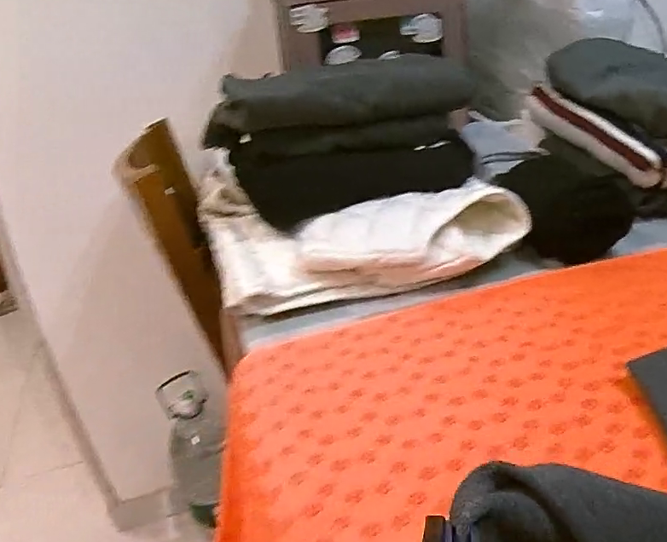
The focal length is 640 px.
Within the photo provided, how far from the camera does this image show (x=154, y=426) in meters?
1.352

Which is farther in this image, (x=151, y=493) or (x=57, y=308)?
(x=151, y=493)

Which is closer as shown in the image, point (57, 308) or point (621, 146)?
point (621, 146)

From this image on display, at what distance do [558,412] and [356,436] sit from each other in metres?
0.134

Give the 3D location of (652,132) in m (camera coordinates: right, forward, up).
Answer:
(0.348, 0.645, 0.168)

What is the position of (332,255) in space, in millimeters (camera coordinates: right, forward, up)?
(-1, 564, 14)

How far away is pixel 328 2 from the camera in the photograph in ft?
2.959

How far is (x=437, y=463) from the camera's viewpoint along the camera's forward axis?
0.369m

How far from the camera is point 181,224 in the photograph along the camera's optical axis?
0.711 metres

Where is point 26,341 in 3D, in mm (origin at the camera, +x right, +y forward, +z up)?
(-1338, 2525, -246)

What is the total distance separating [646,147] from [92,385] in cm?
113.5

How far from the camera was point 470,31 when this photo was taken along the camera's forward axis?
1107 millimetres

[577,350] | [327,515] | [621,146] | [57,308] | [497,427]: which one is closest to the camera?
[327,515]

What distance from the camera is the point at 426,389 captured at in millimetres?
440

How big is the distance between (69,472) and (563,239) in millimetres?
1578

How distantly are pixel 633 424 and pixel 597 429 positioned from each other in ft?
0.080

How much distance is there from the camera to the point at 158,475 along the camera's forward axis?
4.585 feet

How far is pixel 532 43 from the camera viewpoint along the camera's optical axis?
0.948 meters

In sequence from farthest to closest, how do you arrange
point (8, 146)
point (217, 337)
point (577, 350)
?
point (8, 146)
point (217, 337)
point (577, 350)

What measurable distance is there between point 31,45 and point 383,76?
758mm

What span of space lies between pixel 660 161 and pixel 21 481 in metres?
1.805

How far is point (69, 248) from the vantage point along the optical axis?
3.851ft

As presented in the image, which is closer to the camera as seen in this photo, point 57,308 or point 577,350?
point 577,350
